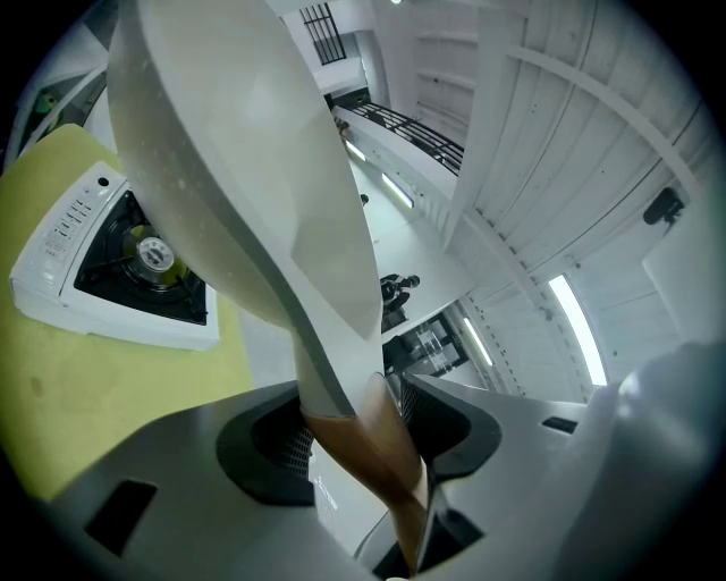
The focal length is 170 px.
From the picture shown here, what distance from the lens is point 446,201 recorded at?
7.450ft

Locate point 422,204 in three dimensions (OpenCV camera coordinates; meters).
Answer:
(1.292, -1.890, 3.307)

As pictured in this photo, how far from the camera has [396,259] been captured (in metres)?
3.397

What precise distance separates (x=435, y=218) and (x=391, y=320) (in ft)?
7.305

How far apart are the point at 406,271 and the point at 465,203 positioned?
165.4 cm

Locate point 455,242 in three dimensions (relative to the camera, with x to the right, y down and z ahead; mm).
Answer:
(1736, -953, 2888)

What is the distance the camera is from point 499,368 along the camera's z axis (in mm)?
3087

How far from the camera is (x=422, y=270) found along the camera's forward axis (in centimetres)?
325.7

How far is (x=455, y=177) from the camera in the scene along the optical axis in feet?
7.085

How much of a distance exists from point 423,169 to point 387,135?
1.416 m

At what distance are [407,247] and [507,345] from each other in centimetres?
286.7

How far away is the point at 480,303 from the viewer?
3168 mm

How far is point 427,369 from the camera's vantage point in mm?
5006

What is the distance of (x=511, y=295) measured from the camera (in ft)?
7.137

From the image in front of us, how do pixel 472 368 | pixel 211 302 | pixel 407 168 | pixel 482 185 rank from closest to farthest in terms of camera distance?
pixel 211 302 < pixel 482 185 < pixel 407 168 < pixel 472 368

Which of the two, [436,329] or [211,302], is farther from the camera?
[436,329]

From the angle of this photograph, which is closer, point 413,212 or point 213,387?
point 213,387

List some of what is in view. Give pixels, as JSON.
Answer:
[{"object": "white single-burner stove", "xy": [115, 272]}, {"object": "handle", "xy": [368, 455]}]
